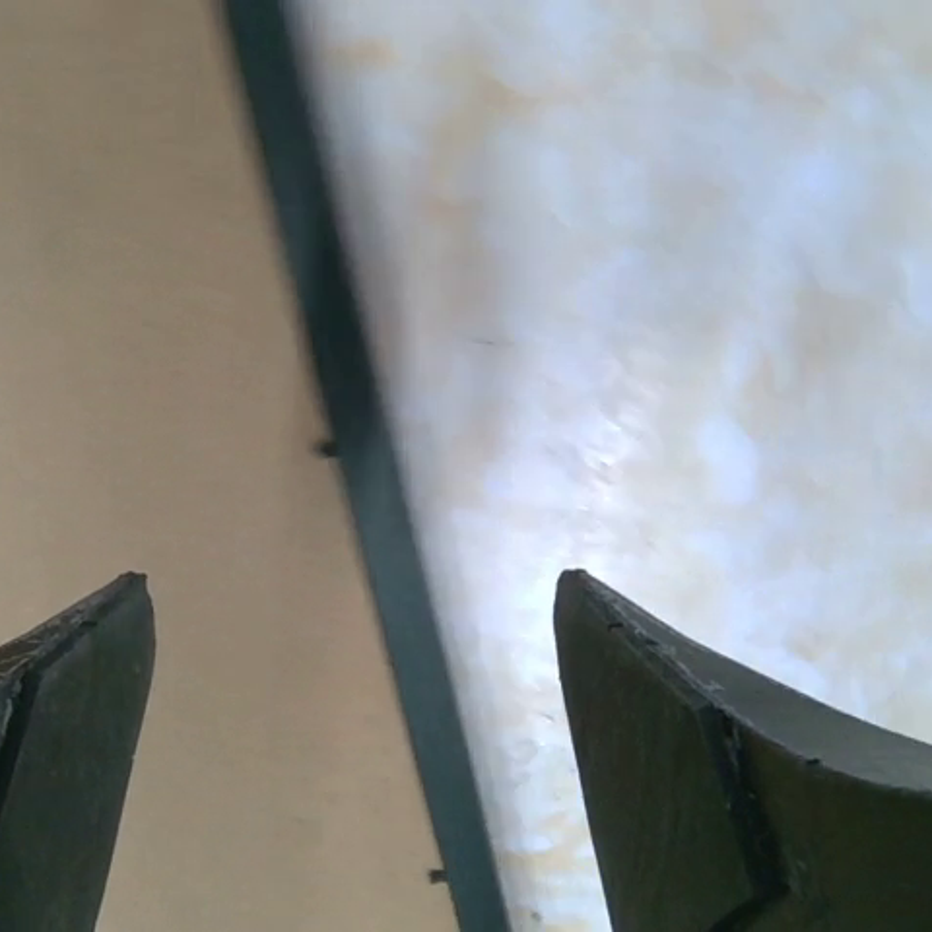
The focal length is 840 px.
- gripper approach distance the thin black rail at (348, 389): 8.6 cm.
